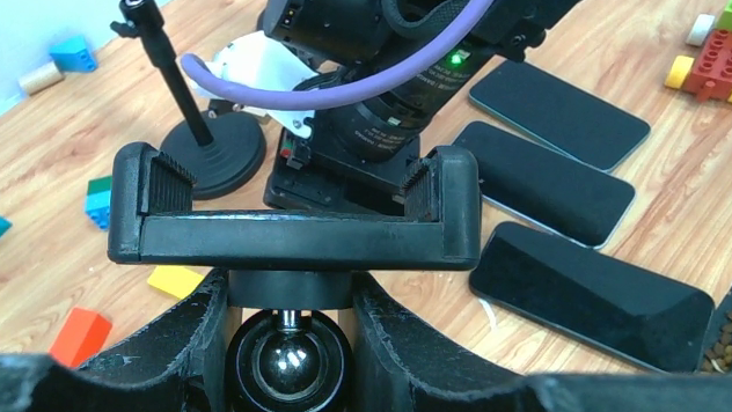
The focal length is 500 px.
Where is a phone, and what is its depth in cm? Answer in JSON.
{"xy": [569, 119], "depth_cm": 44.1}
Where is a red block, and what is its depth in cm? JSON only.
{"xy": [719, 64], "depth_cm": 41.7}
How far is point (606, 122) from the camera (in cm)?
43.1
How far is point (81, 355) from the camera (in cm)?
38.8
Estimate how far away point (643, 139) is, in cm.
41.5
